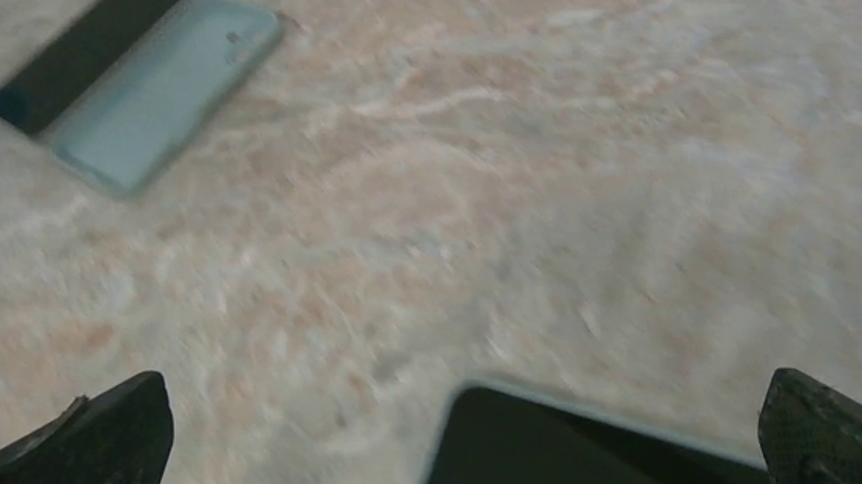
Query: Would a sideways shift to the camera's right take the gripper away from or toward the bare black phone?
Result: Away from
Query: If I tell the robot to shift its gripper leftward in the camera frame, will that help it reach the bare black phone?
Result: Yes
